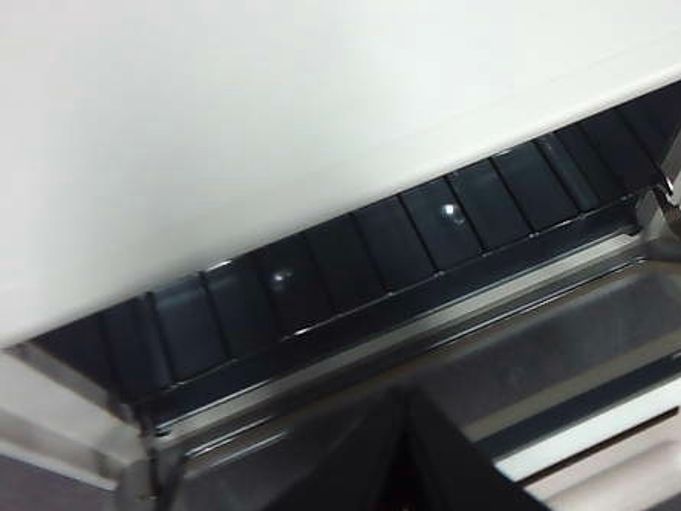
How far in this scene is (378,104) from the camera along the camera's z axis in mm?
204

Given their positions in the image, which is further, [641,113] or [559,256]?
[559,256]

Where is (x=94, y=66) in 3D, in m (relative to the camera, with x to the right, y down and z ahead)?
(-0.075, -0.058, 0.224)

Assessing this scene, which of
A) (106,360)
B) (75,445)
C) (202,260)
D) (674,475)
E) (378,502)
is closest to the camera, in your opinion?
(378,502)

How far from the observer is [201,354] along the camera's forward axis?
1.140ft

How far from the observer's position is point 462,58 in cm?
20.8

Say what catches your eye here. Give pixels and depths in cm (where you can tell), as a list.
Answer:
- oven (283,71): 21.4 cm
- open door (591,346)

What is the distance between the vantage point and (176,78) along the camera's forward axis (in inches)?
8.56

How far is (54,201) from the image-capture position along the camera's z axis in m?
0.202

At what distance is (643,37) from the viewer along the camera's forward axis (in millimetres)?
203

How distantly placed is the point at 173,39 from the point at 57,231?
7.2 cm

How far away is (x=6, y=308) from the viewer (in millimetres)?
188

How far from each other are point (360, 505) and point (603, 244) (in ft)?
0.965

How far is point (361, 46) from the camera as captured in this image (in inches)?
8.45

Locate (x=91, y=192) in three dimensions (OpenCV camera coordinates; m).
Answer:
(-0.069, -0.018, 0.202)

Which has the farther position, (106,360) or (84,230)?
(106,360)

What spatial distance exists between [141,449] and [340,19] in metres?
0.202

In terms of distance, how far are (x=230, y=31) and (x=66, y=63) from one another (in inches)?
2.00
